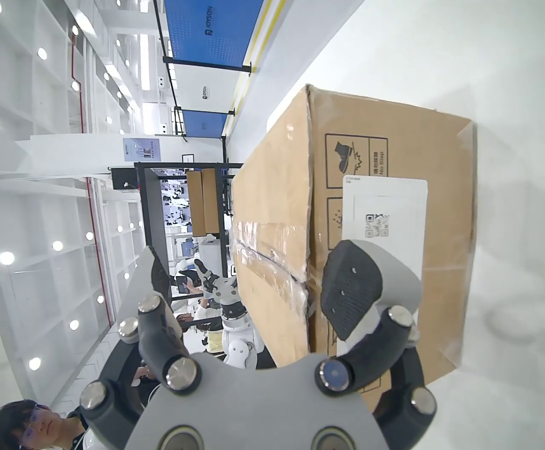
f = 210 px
camera range to the point at (370,140) - 13.9 cm
camera range to the point at (364,378) - 5.8 cm
camera range to the point at (75,142) - 302.1 cm
camera range to the point at (462,57) - 16.5 cm
camera range to the point at (351,304) - 8.4 cm
